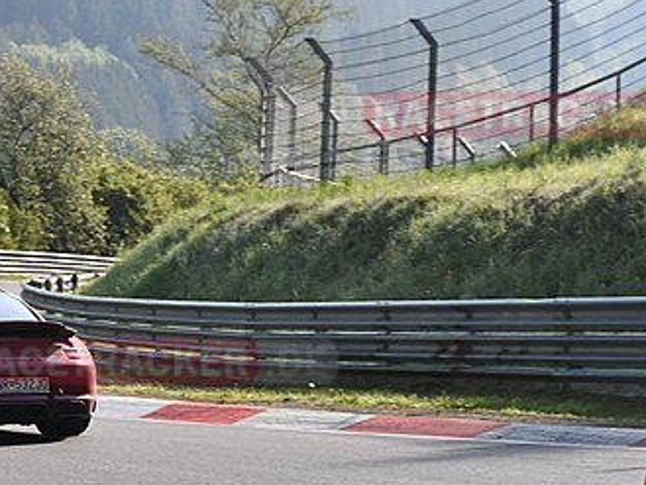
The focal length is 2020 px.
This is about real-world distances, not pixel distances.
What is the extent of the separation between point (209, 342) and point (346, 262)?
4.02 meters

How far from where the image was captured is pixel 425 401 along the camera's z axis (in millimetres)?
19098

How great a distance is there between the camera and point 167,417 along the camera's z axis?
761 inches

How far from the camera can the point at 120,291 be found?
1301 inches

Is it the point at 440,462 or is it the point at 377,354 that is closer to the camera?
the point at 440,462

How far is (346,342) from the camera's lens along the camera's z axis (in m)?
21.4

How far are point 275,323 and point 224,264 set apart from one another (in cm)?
785

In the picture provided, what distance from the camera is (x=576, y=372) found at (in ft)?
61.1

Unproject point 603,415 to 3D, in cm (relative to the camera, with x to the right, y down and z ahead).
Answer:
(234, 144, 1730)

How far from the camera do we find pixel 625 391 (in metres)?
18.3

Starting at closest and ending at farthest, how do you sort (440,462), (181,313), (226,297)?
(440,462)
(181,313)
(226,297)

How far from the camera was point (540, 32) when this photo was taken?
88.1 feet

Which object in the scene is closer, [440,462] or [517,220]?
[440,462]

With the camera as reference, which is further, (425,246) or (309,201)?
(309,201)

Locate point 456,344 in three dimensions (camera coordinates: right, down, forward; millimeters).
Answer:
(1311, 1006, 20225)

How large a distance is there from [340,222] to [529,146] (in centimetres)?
315

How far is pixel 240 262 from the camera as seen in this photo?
2982 centimetres

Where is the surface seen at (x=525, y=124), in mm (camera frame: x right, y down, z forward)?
(2998, -1757, 30401)

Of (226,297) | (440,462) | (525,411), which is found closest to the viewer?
(440,462)

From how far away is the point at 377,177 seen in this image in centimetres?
3067

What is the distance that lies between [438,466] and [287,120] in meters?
19.7

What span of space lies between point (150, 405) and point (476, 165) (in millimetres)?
10587

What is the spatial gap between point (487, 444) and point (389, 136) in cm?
1924
